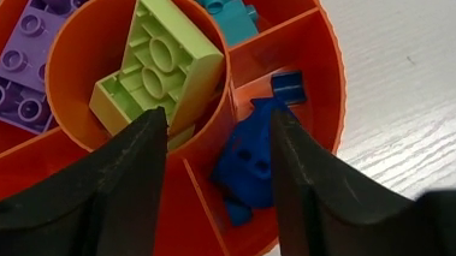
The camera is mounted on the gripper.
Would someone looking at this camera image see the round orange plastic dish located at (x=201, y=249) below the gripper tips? Yes.
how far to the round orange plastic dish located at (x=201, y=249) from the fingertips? Around 5.7 centimeters.
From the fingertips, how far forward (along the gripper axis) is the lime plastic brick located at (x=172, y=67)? Around 2.0 centimeters.
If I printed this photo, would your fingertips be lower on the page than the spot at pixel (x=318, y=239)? No.
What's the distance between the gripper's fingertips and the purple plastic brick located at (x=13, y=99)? Around 9.0 centimeters.
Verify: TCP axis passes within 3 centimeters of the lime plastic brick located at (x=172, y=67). Yes.
